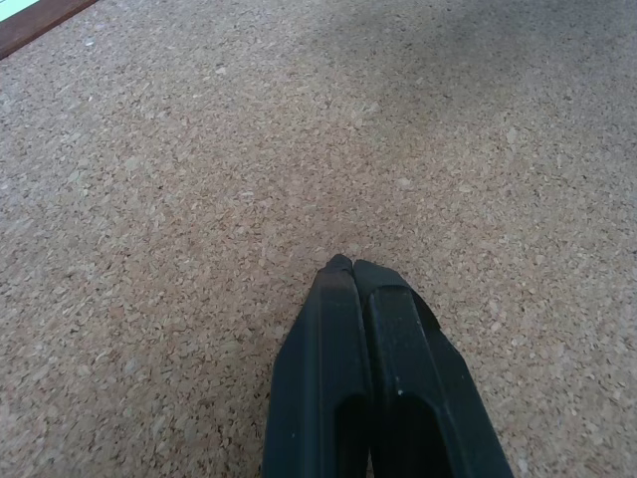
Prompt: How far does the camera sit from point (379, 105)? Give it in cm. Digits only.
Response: 14.3

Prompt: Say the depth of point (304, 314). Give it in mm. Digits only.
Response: 78

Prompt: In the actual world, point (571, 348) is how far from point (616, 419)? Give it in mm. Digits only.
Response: 17

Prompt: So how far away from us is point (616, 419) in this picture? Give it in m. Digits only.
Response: 0.089

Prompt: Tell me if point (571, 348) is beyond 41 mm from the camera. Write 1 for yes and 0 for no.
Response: 1

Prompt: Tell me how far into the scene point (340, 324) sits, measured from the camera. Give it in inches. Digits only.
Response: 2.6

